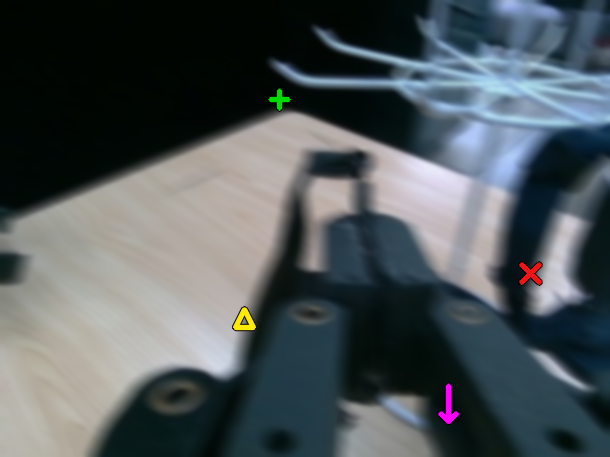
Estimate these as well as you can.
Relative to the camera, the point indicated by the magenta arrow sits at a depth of 0.07 metres.
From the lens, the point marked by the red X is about 0.16 metres away.
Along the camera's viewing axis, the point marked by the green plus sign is 1.40 metres out.
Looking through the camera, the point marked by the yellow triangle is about 0.34 metres away.
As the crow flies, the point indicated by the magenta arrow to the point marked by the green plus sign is 1.41 metres.
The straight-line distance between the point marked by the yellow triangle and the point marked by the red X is 0.23 metres.
